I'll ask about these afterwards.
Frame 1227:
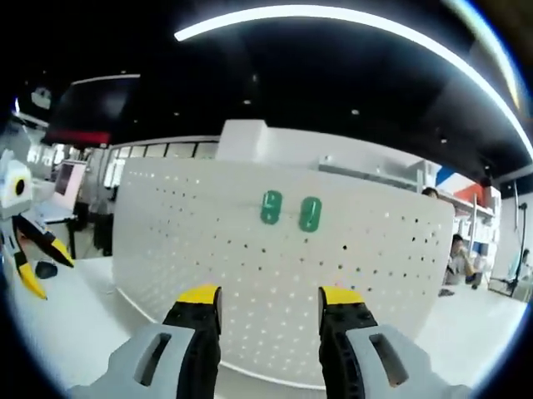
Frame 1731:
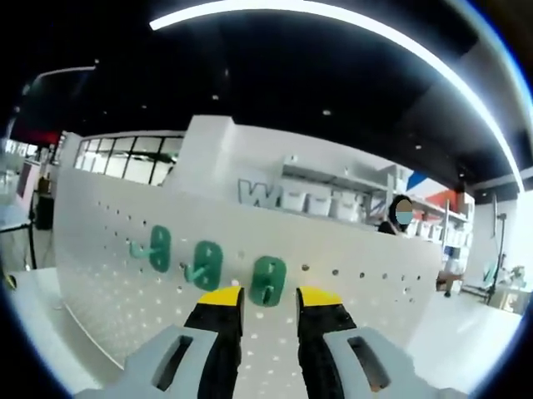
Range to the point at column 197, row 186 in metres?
2.436 m.
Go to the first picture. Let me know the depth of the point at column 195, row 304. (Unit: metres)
0.075 m.
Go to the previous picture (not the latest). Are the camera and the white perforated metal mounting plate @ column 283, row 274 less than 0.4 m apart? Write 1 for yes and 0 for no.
1
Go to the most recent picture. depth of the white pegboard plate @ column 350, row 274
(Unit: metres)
0.128 m.
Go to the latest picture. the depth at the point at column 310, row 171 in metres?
2.147 m.
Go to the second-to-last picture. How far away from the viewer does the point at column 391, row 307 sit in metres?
0.177 m.
